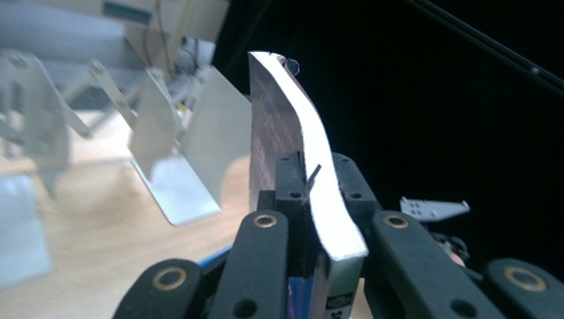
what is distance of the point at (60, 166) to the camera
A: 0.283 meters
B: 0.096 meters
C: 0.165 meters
A: 0.283 meters
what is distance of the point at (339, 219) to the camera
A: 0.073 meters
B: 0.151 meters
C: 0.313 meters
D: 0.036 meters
A: 0.073 meters
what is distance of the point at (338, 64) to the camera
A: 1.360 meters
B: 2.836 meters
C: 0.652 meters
A: 1.360 meters
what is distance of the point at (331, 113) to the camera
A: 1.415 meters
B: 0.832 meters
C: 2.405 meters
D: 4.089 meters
A: 1.415 meters
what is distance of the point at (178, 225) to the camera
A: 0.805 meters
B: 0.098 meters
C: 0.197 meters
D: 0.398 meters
D: 0.398 meters
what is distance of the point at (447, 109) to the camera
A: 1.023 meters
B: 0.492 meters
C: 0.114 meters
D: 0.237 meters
A: 1.023 meters
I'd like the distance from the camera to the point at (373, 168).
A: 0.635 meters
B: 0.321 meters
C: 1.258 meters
C: 1.258 meters
